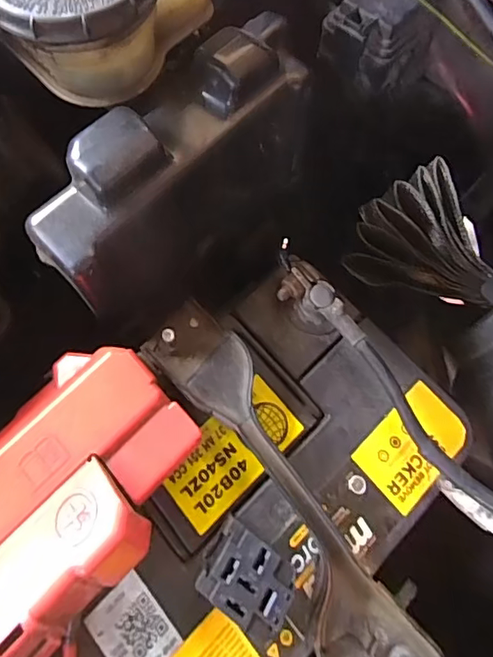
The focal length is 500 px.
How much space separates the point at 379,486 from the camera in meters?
0.253

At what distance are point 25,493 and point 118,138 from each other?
0.466ft

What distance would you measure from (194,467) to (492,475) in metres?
0.162

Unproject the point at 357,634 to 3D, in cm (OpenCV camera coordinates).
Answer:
(4.1, 11.1, 24.3)

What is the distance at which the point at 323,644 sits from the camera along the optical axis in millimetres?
237

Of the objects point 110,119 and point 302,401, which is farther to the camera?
point 302,401

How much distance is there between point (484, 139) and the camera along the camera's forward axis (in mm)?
389

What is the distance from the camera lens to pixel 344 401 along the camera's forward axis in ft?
0.852

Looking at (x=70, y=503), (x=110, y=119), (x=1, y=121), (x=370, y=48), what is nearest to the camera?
(x=110, y=119)

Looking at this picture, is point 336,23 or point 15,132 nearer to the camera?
point 15,132

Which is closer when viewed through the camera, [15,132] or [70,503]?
[70,503]

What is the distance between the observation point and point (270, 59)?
19.5 centimetres

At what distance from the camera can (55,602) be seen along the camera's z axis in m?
0.198

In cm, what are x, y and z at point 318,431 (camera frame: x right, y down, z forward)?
(3.1, 4.0, 25.6)

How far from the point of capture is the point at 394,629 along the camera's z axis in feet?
0.803

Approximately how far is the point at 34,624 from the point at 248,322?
0.466 ft

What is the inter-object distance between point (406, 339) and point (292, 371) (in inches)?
5.12

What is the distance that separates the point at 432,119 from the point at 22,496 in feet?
1.249

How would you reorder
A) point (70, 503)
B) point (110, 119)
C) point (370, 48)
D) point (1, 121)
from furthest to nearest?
point (370, 48) → point (1, 121) → point (70, 503) → point (110, 119)

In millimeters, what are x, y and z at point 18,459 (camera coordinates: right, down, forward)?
(-92, 47, 211)

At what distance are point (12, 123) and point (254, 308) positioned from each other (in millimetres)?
161

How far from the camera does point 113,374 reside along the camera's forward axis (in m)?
0.220

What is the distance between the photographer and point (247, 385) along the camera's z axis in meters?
0.239
